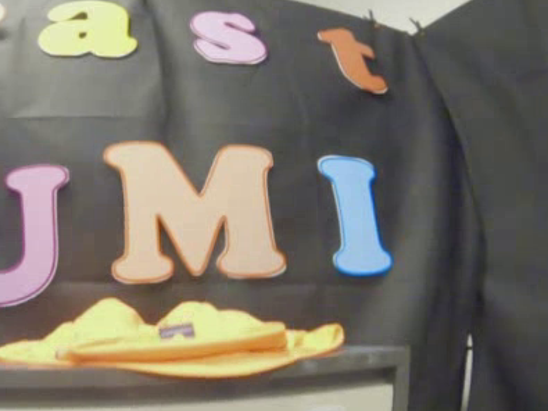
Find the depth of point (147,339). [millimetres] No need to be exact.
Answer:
313 millimetres.
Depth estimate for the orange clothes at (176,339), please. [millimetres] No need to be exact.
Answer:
307 millimetres.
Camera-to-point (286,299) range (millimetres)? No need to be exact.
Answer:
922 millimetres.
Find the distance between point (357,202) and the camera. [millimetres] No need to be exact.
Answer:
1056 millimetres.
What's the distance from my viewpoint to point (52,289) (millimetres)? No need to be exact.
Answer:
754 millimetres.
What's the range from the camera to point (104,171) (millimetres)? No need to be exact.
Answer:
858 millimetres.
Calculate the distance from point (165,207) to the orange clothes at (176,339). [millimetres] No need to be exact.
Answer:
591 millimetres.
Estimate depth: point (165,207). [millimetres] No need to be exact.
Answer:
871 millimetres.
